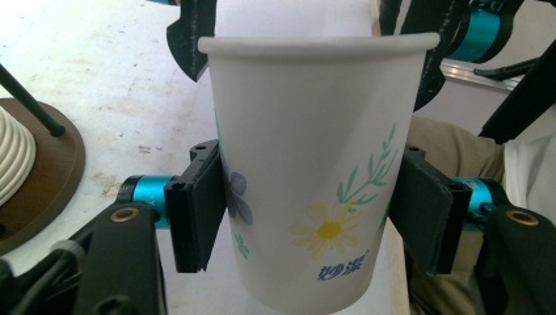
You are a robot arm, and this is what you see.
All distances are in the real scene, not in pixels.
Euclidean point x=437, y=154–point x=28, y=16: 42cm
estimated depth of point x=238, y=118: 7cm
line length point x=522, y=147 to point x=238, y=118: 35cm
